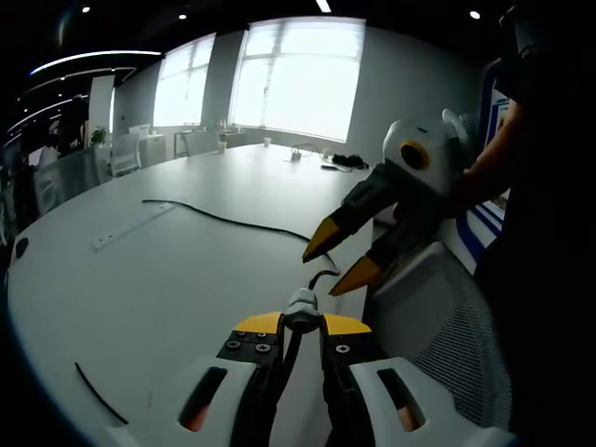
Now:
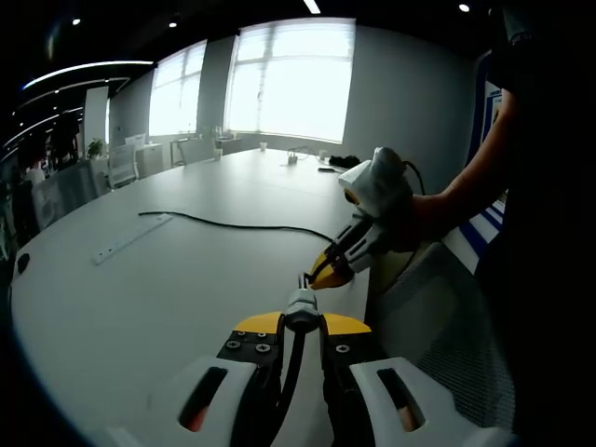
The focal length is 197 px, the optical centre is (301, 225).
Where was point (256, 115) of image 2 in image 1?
[261, 110]
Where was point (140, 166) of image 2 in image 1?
[142, 156]
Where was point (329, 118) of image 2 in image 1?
[334, 117]
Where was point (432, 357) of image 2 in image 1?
[429, 355]
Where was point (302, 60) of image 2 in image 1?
[310, 58]
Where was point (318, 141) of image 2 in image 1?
[321, 138]
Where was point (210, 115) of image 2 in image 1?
[216, 108]
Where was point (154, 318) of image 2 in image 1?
[151, 306]
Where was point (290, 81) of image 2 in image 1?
[296, 78]
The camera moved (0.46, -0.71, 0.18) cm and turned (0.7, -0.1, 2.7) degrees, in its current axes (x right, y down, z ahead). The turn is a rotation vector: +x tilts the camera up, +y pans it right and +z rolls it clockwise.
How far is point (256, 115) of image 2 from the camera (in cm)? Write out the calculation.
Match in image 1: (261, 110)
Lens distortion: too large to triangulate
Estimated depth ~ 250.8 cm
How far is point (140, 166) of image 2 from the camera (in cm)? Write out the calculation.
Match in image 1: (142, 156)
Lens distortion: too large to triangulate
Estimated depth ~ 239.6 cm
